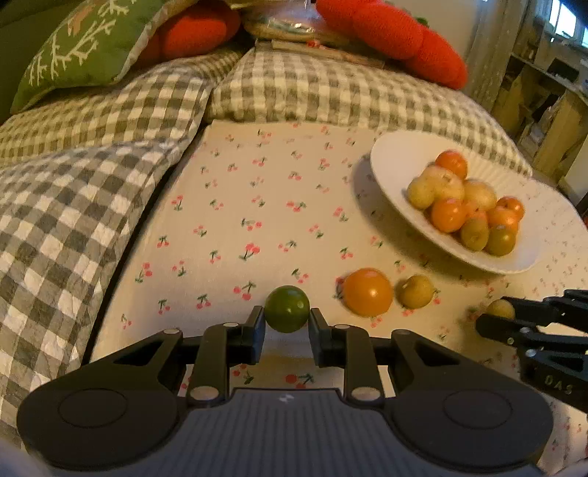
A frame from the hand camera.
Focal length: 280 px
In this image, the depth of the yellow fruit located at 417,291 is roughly 18.1 centimeters.
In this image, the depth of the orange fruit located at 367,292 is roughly 17.4 centimeters.
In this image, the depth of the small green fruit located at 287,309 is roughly 14.5 centimeters.
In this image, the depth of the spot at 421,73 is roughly 39.1 centimeters.
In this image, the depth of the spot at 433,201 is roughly 22.0 centimeters.
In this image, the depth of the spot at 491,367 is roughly 16.0 centimeters.
